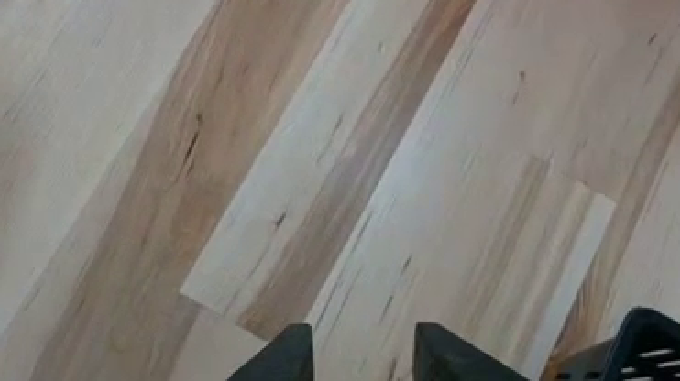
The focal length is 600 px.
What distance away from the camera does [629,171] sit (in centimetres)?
24.4

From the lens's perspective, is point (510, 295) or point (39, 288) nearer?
point (39, 288)

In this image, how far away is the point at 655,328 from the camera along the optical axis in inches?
6.71

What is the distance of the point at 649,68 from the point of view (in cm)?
25.6

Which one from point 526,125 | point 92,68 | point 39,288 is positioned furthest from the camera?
point 526,125

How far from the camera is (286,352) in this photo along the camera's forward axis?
0.293 ft

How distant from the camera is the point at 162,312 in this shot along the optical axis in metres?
0.202

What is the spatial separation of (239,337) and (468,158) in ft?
0.363

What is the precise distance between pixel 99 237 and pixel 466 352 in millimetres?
155

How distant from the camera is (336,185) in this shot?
0.223m

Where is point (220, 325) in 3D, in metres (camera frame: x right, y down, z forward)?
(-0.042, 0.048, 0.204)

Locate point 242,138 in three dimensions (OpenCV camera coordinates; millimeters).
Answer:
(-36, -19, 222)

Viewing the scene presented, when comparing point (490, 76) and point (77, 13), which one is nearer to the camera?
point (77, 13)

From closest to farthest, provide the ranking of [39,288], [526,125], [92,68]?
[39,288] → [92,68] → [526,125]

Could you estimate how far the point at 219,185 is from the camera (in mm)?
216

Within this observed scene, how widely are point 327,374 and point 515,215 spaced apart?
9.5 cm

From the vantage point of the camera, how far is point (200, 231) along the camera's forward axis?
0.693 ft

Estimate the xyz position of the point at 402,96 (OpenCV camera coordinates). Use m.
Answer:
(0.024, -0.036, 0.236)

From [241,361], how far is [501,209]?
0.114 metres

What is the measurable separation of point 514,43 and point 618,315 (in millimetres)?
116

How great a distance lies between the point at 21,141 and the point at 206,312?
3.53 inches

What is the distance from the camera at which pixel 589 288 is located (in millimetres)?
230

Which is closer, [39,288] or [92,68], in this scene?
[39,288]
